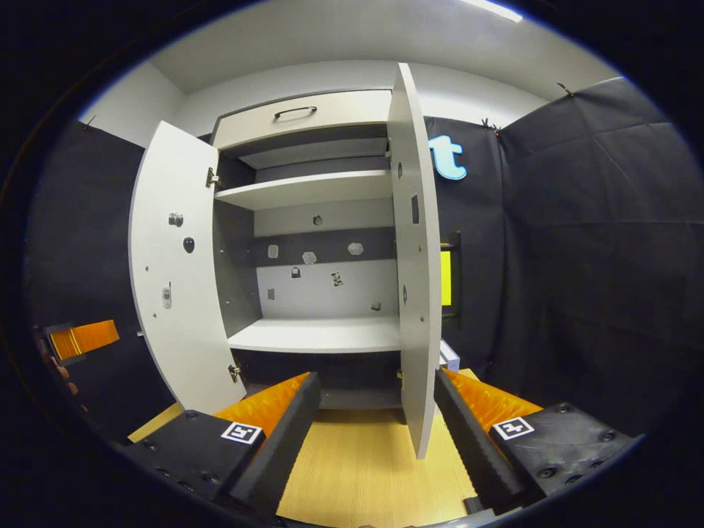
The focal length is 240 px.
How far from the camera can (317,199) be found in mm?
701

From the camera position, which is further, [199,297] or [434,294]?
[199,297]

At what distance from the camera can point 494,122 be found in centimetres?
82.2

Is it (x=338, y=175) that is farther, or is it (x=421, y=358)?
(x=338, y=175)

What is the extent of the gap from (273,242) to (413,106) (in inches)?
25.62

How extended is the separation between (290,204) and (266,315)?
1.440 ft

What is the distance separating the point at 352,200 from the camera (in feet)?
2.40

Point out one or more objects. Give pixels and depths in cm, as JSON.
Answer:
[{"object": "dark handle", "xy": [295, 111], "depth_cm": 48.4}, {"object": "small box", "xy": [449, 357], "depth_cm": 49.7}]

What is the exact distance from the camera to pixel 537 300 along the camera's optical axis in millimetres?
721

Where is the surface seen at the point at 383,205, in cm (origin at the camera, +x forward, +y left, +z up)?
(72.5, -10.0, 21.2)

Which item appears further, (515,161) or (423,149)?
(515,161)

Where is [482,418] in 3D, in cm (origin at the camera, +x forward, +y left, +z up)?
(7.3, -5.9, -8.2)

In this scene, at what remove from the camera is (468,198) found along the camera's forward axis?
843mm

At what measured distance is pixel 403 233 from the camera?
1.206 feet

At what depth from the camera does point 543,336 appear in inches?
26.41

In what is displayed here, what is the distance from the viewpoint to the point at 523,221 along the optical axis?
779mm

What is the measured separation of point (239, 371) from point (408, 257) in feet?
1.80

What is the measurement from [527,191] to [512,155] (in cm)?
22.0
